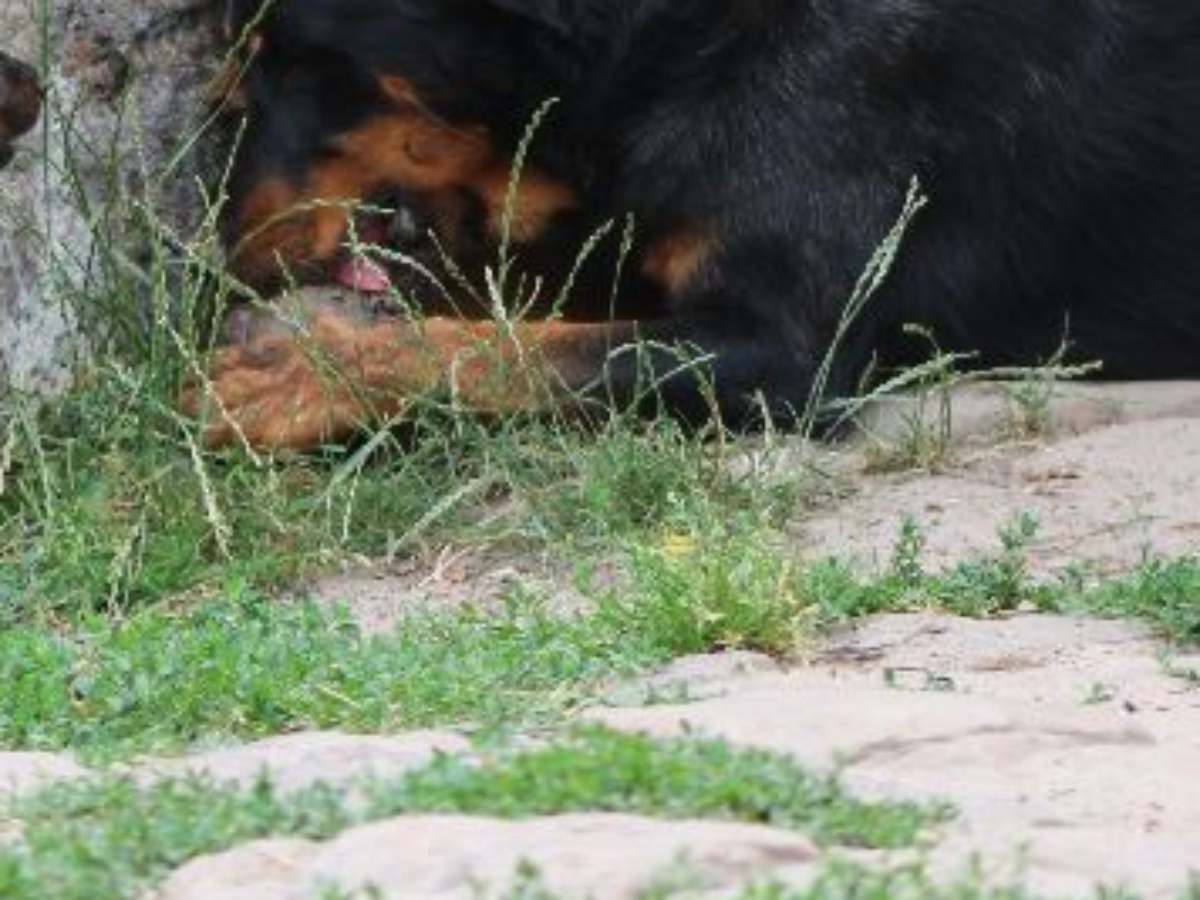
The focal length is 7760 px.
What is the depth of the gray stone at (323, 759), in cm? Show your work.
Edges: (147, 761), (434, 759)
Real size ~ 32.8 cm
Apparent size = sqrt((434 - 147)**2 + (761 - 759)**2) = 287 px
Depth = focal length * real size / apparent size = 7760 * 32.8 / 287 = 886.9 cm
